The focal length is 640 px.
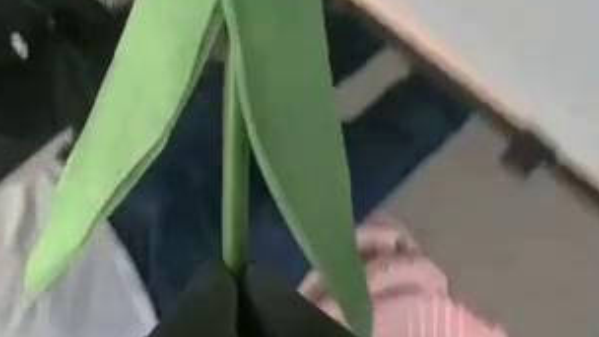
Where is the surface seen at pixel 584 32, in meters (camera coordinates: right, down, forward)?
(0.167, -0.082, 0.420)

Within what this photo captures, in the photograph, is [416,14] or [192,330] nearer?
[192,330]

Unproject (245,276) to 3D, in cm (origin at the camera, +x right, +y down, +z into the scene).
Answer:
(-0.9, 1.7, 9.7)

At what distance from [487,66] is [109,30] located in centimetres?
168.8

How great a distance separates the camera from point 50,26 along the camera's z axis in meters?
1.617

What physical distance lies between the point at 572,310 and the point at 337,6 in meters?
1.492

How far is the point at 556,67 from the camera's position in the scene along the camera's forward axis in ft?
1.461

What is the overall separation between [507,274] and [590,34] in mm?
1549

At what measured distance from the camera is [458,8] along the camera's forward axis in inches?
18.40

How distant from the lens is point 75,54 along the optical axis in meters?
1.675

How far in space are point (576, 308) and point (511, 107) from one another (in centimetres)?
144.3

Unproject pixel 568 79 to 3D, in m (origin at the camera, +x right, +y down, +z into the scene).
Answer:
(0.168, -0.057, 0.445)

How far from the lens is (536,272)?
178.8 cm

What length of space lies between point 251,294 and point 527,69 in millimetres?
411

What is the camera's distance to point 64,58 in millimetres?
1639

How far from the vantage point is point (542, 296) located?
1827mm

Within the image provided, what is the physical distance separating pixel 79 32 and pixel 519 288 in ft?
4.653

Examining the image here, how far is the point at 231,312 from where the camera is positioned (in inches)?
3.29

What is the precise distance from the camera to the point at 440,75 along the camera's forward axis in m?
0.514
